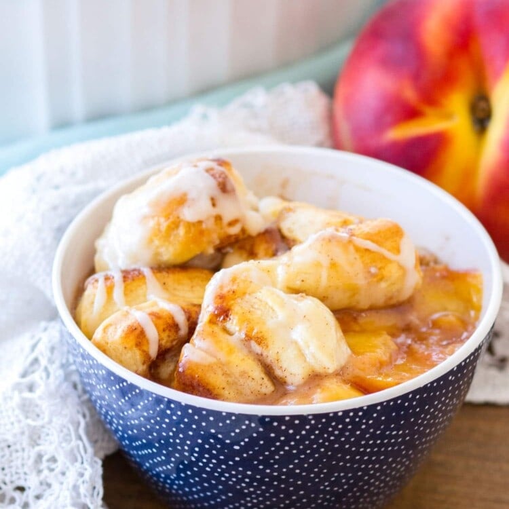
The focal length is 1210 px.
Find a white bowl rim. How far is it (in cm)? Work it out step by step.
Position in the image: (290, 408)
Opposite edges: (55, 303), (500, 296)
Size in the image = √((500 - 55)² + (303 - 296)²) = 445 px
True size ≈ 12.3 cm
Distance = focal length × true size / size in the image = 1210 × 12.3 / 445 = 33.4 cm
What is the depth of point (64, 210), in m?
0.41
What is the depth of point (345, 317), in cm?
35.5
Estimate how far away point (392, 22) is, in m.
0.47
